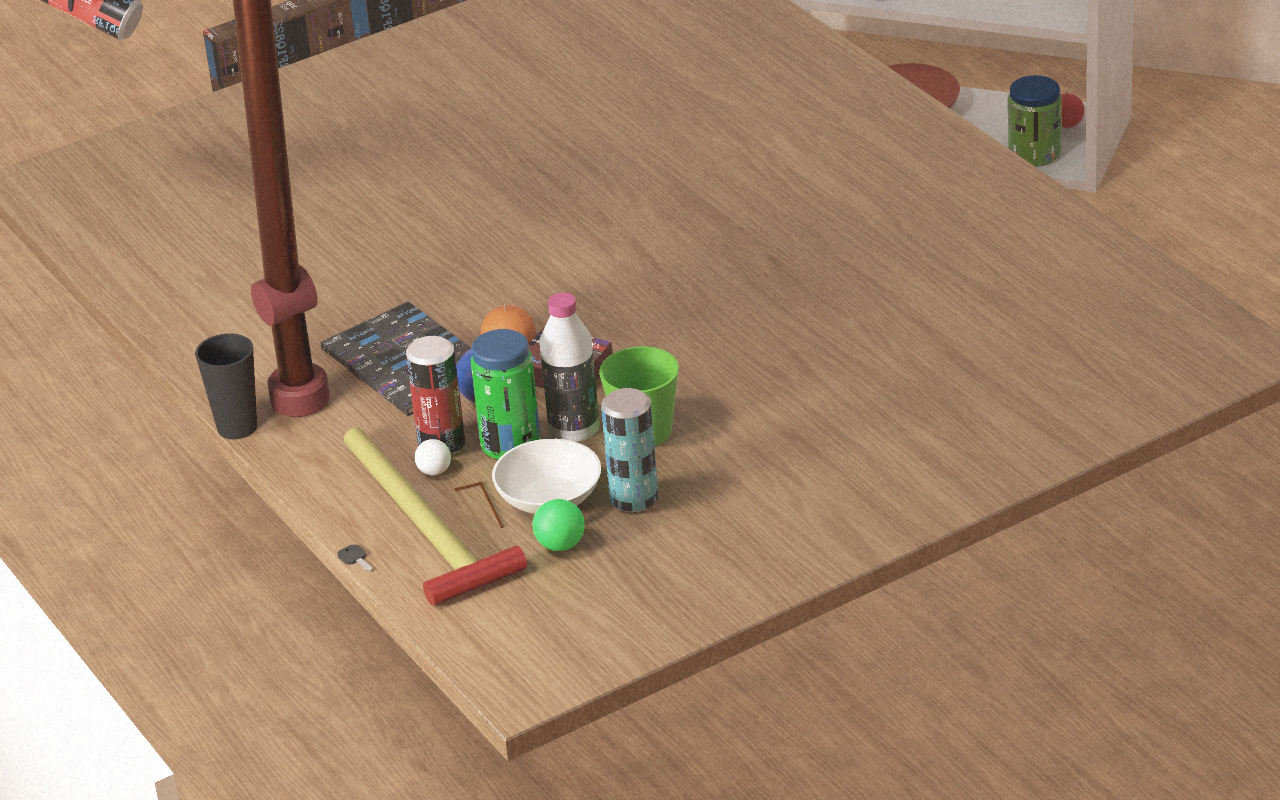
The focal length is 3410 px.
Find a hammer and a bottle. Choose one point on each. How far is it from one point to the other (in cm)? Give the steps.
Hammer: pixel (435, 529), depth ≈ 364.8 cm
Bottle: pixel (568, 372), depth ≈ 374.4 cm
Difference across the image ≈ 21.9 cm
Depth difference = 374.4 − 364.8 = 9.6 cm
Straight-line distance = √(difference across the image² + depth difference²) = √(21.9² + 9.6²) = 23.9 cm
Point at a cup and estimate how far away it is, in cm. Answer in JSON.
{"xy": [646, 378], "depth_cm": 380.6}
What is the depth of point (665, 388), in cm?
373.3
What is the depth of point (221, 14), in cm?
629.8
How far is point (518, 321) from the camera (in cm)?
390.6
